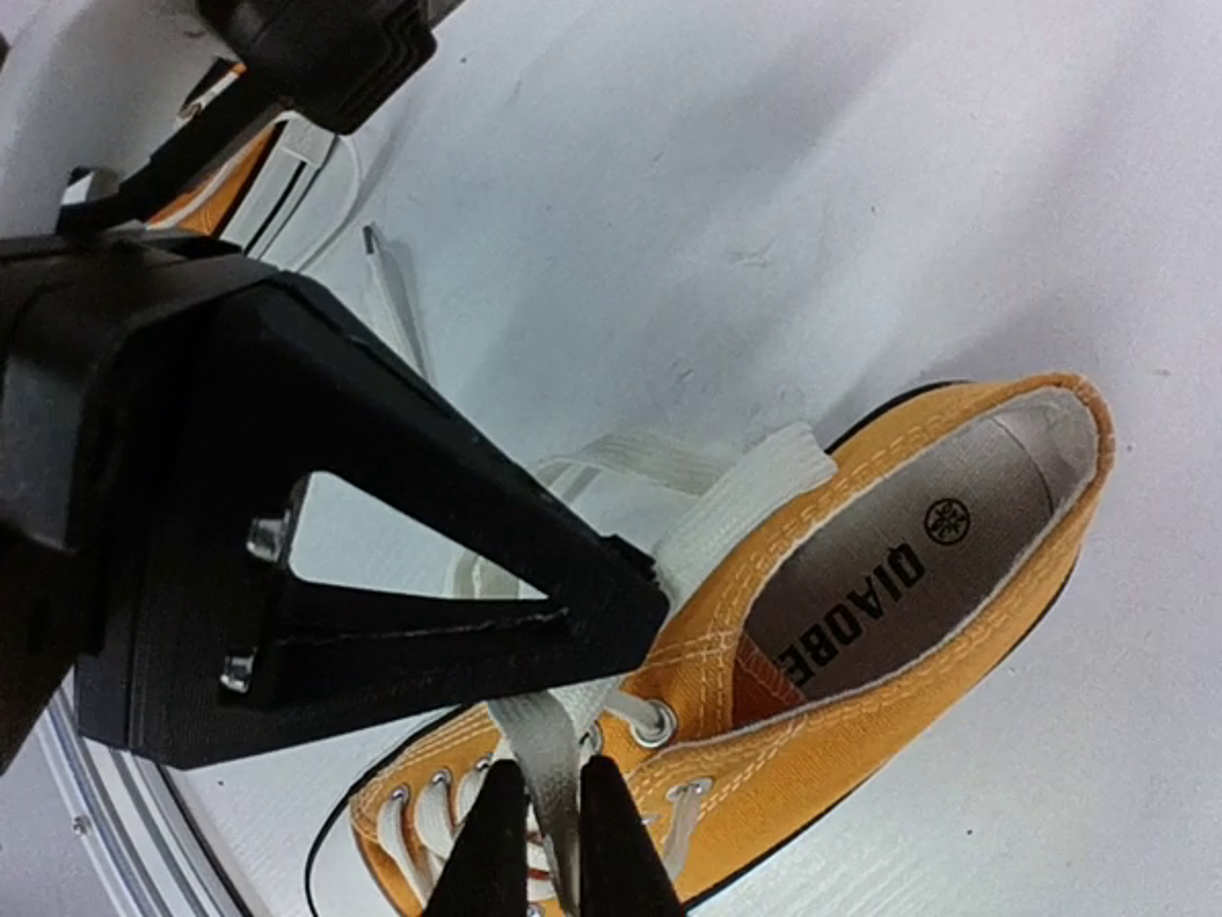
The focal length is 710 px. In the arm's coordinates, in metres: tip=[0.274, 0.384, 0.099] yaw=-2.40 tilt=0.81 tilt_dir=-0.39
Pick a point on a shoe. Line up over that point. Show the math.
Shoe: at (849, 587)
Where the gripper would land: (642, 737)
Error right in the picture ≈ 0.038 m
Error up in the picture ≈ 0.027 m
Picture right, in the arm's axes = (cos(yaw), sin(yaw)) = (cos(-2.40), sin(-2.40)) = (-0.737, -0.675)
Picture up, in the arm's axes = (-sin(yaw), cos(yaw)) = (0.675, -0.737)
Move = error right * picture right + error up * picture up = 0.038 * (-0.737, -0.675) + 0.027 * (0.675, -0.737) = (-0.010, -0.046) m
New position = tip + move = (0.274, 0.384) + (-0.010, -0.046) = (0.264, 0.338) m
Length of the move = sqrt((-0.010)^2 + (-0.046)^2) = 0.047 m
Lined up already (within 0.02 m)? 0.047 >= 0.02, so no
